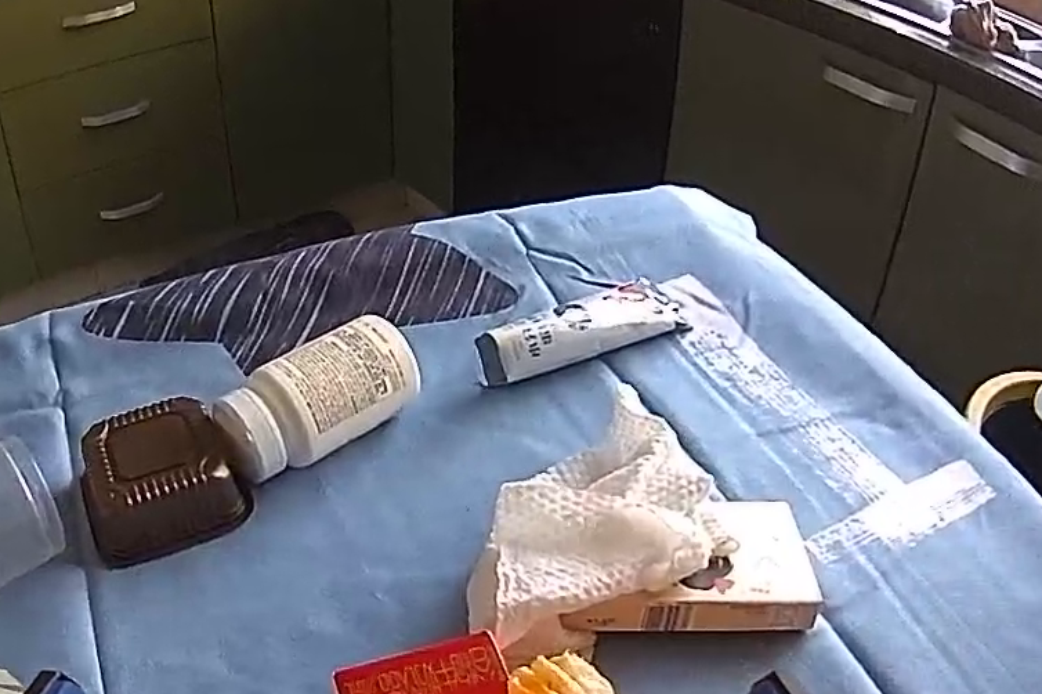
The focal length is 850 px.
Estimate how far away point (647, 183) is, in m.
1.224
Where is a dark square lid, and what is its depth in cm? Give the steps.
Position in the image: (160, 477)
Endpoints: (84, 505), (234, 453)
Apparent span = √((234 − 84)² + (505 − 453)²) = 159 px
Physical span ≈ 6.5 cm
Distance from the camera = focal length × physical span / apparent span = 850 × 6.5 / 159 = 34.7 cm
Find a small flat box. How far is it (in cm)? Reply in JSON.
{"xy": [755, 588], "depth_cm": 29.2}
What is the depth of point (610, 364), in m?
0.418
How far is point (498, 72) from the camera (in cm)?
144.9
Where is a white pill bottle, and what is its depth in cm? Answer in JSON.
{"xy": [326, 394], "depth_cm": 34.7}
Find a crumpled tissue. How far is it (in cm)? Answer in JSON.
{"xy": [589, 532], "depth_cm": 28.3}
